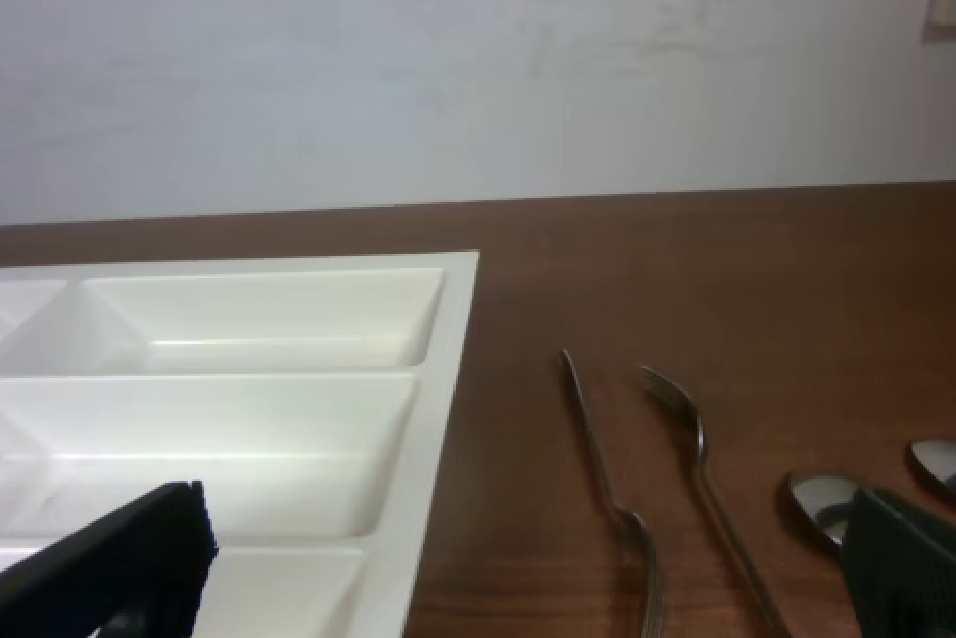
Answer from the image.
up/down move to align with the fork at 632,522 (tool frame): down: 6.0 inches
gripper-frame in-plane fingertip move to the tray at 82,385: left: 9.0 inches, then down: 4.9 inches
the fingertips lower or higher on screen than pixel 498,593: higher
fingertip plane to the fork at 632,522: 6.0 inches
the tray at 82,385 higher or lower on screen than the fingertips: higher
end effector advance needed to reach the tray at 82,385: 8.4 inches
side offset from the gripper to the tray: left: 9.0 inches
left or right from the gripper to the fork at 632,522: right
